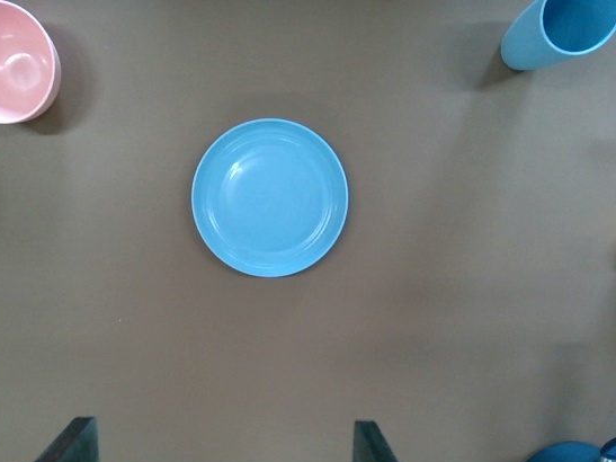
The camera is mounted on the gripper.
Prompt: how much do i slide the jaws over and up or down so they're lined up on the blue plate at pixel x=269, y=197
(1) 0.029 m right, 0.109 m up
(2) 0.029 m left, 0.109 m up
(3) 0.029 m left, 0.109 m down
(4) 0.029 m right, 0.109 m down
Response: 1

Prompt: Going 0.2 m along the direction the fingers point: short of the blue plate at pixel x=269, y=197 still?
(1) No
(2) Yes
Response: 2

